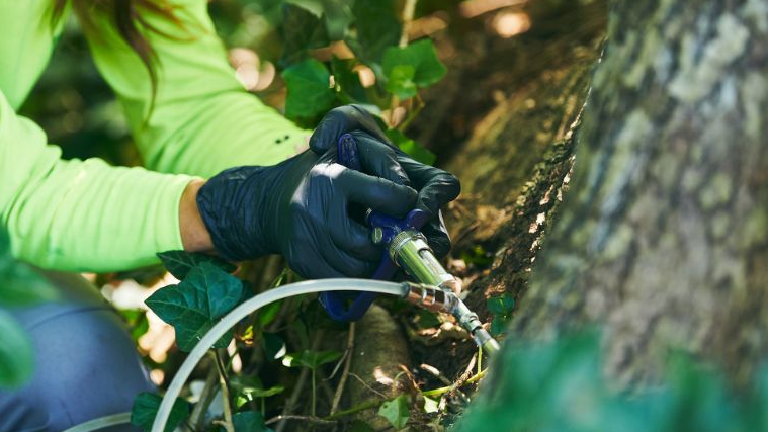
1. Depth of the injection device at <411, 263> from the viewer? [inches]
39.9 inches.
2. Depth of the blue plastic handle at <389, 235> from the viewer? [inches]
41.0 inches.
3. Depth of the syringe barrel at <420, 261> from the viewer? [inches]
39.7 inches.
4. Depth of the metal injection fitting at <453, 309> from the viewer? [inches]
39.6 inches.
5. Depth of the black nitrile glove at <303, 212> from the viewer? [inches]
41.7 inches.
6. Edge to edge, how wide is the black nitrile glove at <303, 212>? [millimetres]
92 millimetres.
